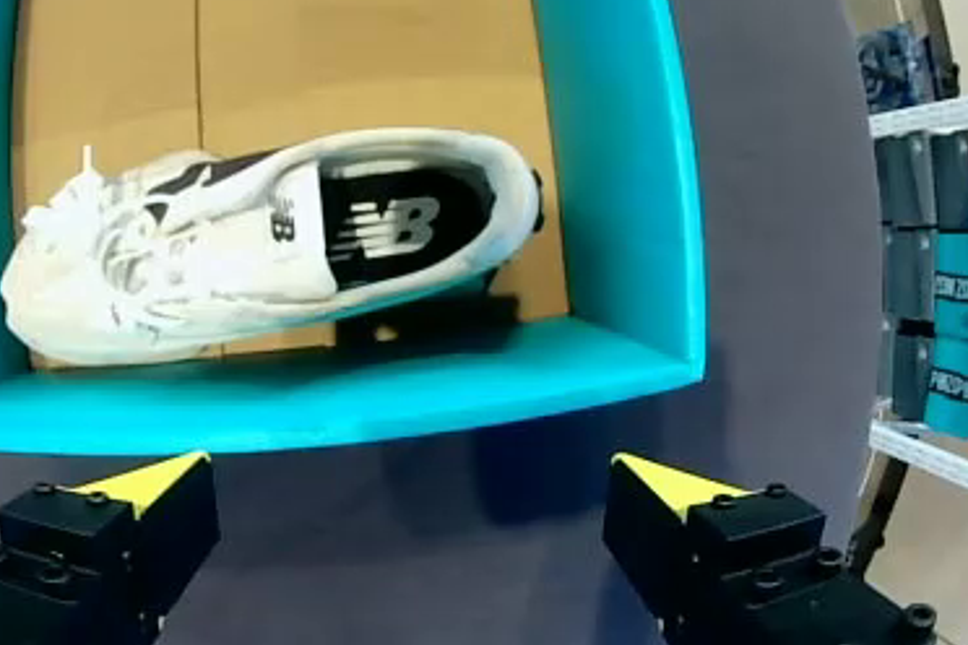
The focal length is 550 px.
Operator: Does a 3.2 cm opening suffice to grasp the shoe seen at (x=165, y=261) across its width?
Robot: no
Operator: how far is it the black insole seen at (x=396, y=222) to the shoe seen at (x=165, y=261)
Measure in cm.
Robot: 11.1 cm
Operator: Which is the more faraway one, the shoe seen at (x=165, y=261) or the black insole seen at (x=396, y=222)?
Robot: the black insole
